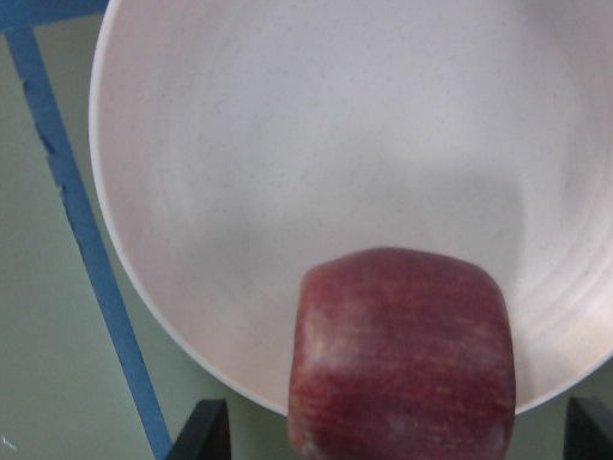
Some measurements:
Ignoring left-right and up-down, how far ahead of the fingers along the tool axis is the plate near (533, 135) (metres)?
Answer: 0.053 m
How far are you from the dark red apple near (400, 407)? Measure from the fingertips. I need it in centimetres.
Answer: 1.3 cm
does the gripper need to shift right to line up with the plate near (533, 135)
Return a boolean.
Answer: True
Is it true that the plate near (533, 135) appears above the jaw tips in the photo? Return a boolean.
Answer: True
